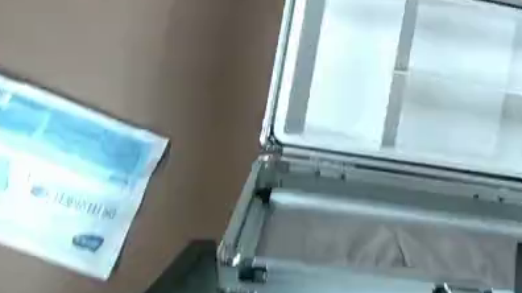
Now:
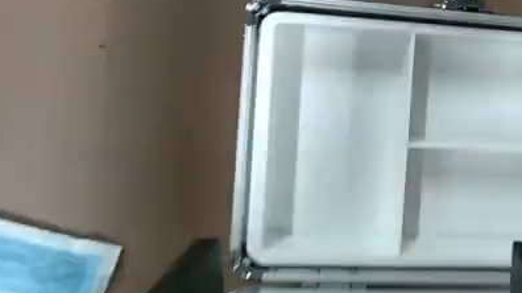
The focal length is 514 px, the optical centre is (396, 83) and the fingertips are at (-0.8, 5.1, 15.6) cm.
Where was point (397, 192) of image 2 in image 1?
[383, 105]
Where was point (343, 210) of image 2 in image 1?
[343, 114]
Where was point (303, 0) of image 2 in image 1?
out of view
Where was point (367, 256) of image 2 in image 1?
[357, 147]
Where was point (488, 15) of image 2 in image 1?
out of view
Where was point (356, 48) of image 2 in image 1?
out of view
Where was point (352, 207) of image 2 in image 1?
[350, 114]
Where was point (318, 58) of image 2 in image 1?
[337, 4]
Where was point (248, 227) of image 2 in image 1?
[276, 115]
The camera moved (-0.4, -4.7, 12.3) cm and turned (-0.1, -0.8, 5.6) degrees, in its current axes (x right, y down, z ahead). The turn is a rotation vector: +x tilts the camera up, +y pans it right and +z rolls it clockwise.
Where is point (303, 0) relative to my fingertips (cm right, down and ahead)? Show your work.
Match in image 1: out of view, so can't triangulate
Depth ~ 28.3 cm
Right of the camera = (x - centre x) * depth / focal length = (303 - 396) * 28.3 / 514 = -5.1 cm
Down from the camera = (y - centre y) * depth / focal length = (0 - 83) * 28.3 / 514 = -4.6 cm
From the fingertips = (right, down, depth) - fingertips = (-5.1, -4.6, 28.3) - (-0.8, 5.1, 15.6) = (-4.3, -9.7, 12.7) cm
Between the fingers? no
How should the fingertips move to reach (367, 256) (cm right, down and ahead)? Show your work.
Match in image 1: (357, 147)
Lens distortion: small
Without the rotation = (357, 147) rotated by (0.1, 0.8, -5.6) degrees = (371, 149)
Parallax in y = 149 - 256 = -107 px
Pixels from centre = 149 - 83 = 66 px
Depth = (focal length * move down - pixels from centre * move ahead) / parallax = (514 * (-4.7) - 66 * 12.3) / (-107) = (-2415.8 - 811.8) / (-107) = -3227.6 / (-107) = 30.2 cm
Right of the camera = (x - centre x) * depth / focal length = (367 - 396) * 30.2 / 514 = -1.7 cm
Down from the camera = (y - centre y) * depth / focal length = (256 - 83) * 30.2 / 514 = 10.2 cm
From the fingertips = (right, down, depth) - fingertips = (-1.7, 10.2, 30.2) - (-0.8, 5.1, 15.6) = (-0.9, 5.1, 14.6) cm
Between the fingers? no
